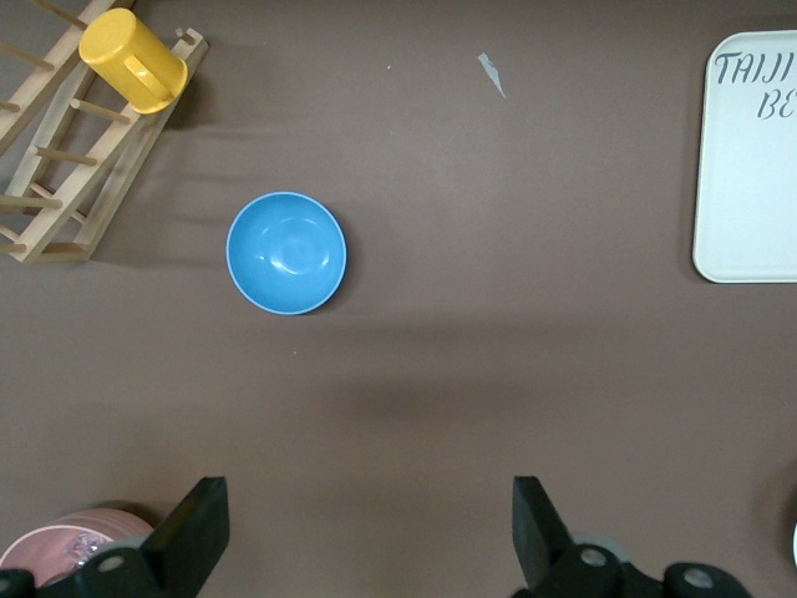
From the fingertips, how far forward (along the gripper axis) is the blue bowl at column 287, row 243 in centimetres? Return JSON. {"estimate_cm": 41.0}
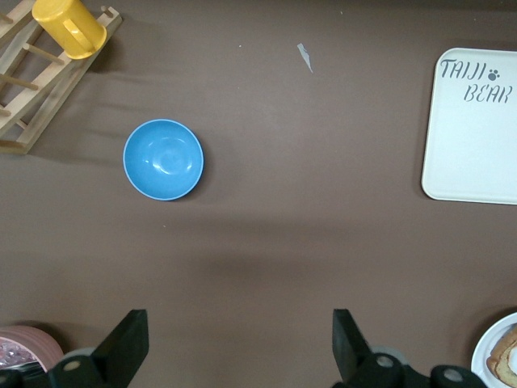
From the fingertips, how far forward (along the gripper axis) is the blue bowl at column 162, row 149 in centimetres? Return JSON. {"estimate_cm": 39.9}
